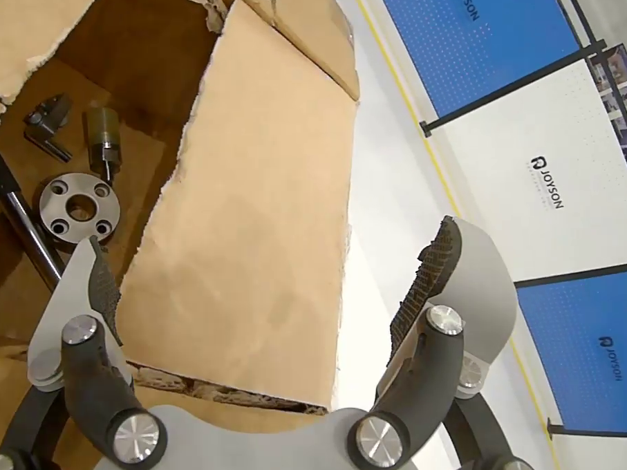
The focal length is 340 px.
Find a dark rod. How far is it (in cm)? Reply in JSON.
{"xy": [14, 204], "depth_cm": 21.3}
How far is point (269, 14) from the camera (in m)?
0.225
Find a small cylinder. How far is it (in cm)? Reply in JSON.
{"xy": [103, 132], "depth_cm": 27.6}
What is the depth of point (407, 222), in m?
1.924
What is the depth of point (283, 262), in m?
0.180
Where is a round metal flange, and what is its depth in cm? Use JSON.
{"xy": [78, 207], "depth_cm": 25.8}
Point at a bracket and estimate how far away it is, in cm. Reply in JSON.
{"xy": [47, 121], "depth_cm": 25.5}
